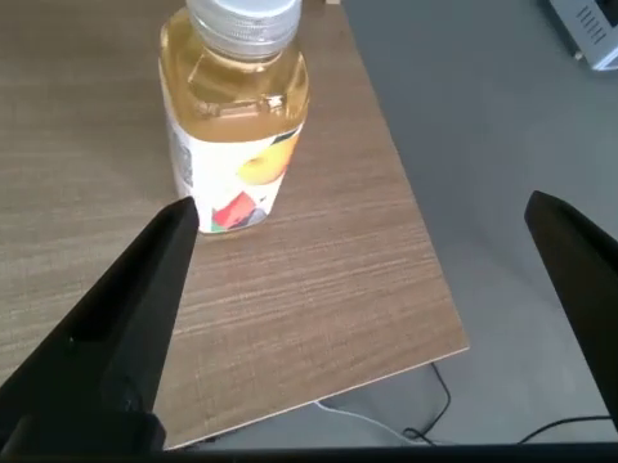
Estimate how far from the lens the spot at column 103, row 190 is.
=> About 11.0 inches from the camera.
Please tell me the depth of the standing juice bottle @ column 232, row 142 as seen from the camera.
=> About 7.0 inches.
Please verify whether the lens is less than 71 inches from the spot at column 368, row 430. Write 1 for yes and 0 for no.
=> 1
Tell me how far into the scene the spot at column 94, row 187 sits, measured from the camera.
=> 11.0 inches, roughly.
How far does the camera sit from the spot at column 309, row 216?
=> Around 12.2 inches.
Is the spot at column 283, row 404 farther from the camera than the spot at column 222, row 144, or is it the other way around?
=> I'd go with the spot at column 283, row 404.
